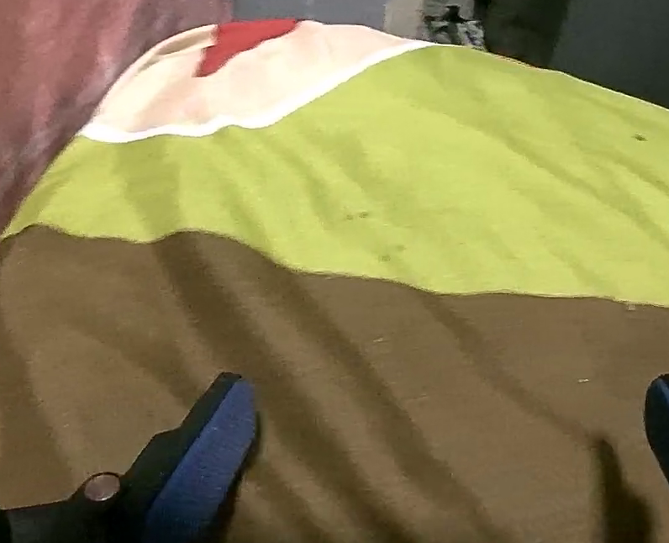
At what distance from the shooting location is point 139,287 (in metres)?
0.155

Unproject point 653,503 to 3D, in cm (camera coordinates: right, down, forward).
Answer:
(8.3, 6.6, 11.1)

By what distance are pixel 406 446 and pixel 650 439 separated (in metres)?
0.060

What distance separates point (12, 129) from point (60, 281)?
0.121 m

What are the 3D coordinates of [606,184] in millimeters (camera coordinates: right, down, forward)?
(118, -38, 201)

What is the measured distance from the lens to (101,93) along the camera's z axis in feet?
0.943

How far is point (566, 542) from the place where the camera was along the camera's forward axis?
106mm

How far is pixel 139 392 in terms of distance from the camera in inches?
5.05

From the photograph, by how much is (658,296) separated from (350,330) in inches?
4.51

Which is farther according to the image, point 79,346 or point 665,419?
point 79,346

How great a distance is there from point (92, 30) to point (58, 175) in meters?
0.119

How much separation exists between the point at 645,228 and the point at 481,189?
0.235ft

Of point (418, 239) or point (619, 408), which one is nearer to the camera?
point (619, 408)

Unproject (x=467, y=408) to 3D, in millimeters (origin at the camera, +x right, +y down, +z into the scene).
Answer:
(35, 38, 134)

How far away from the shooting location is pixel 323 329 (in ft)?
0.486

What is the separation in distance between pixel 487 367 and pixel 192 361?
84 millimetres

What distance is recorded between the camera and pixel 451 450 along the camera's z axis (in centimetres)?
12.4

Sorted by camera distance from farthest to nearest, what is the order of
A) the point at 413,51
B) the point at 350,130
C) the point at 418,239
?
1. the point at 413,51
2. the point at 350,130
3. the point at 418,239

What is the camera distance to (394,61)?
0.811 ft

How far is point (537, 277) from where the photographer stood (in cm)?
17.0

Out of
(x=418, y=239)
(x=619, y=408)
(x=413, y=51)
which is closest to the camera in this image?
(x=619, y=408)

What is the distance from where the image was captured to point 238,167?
0.198 m

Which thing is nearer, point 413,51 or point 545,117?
point 545,117
